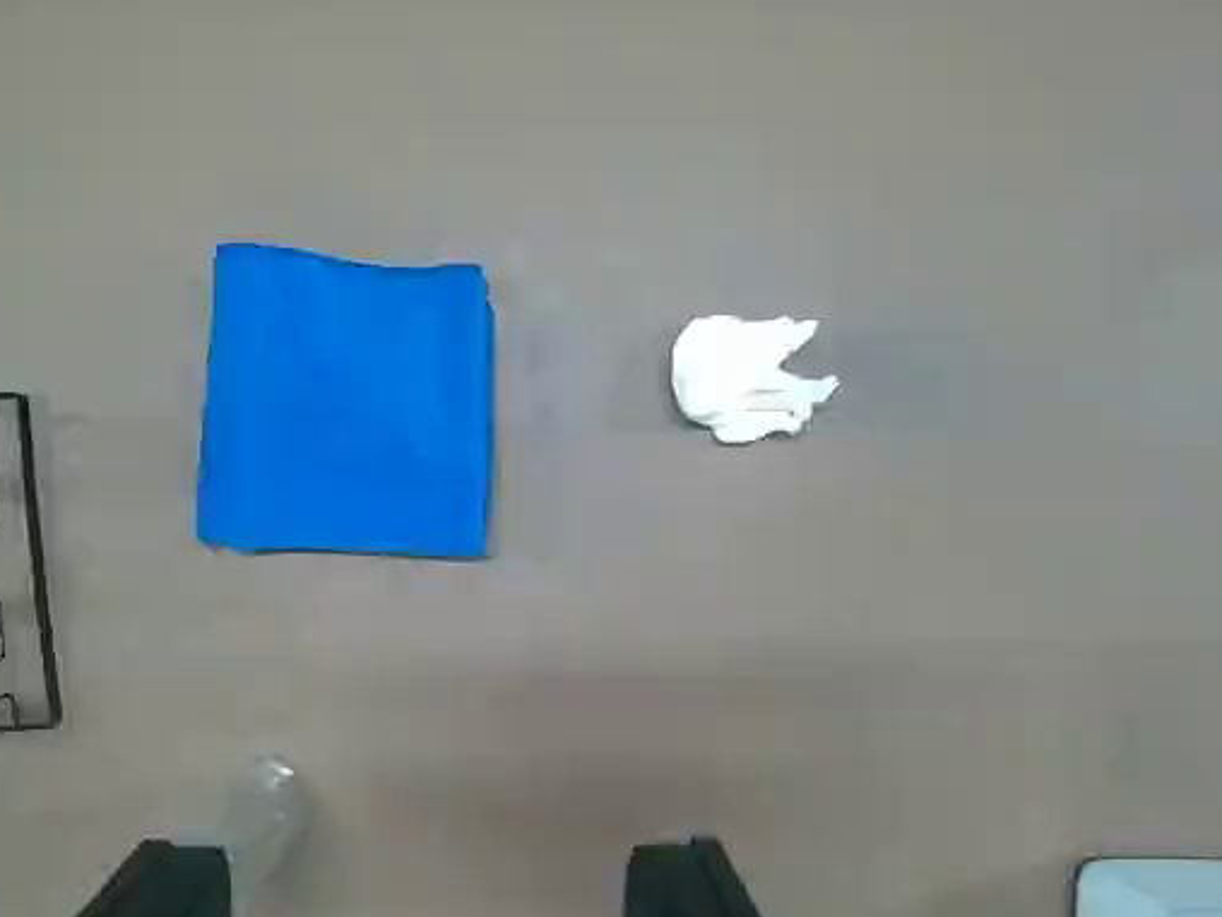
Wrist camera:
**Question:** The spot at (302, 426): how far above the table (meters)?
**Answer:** 0.031

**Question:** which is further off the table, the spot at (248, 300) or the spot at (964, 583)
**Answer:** spot at (248, 300)

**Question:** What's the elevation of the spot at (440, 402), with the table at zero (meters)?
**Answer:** 0.029

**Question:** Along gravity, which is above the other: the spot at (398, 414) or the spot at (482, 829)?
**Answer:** spot at (398, 414)

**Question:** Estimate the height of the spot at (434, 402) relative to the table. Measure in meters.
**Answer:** 0.029

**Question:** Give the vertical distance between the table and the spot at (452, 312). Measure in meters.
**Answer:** 0.022

